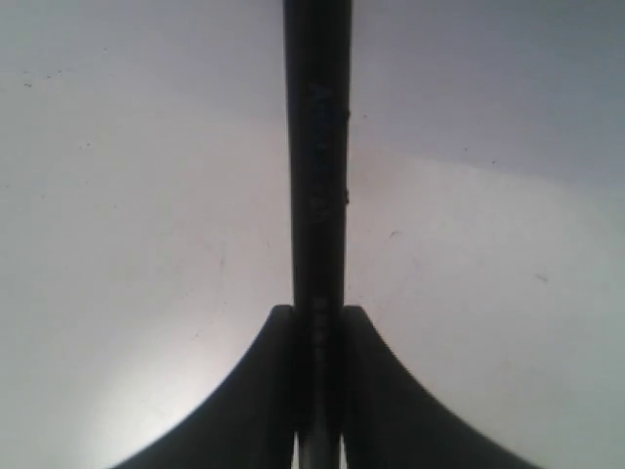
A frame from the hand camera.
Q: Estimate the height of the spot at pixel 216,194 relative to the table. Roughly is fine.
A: Its height is 0 mm.
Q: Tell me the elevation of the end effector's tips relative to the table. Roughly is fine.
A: The tips are 51 mm up.
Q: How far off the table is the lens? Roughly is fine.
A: The camera is at 134 mm.
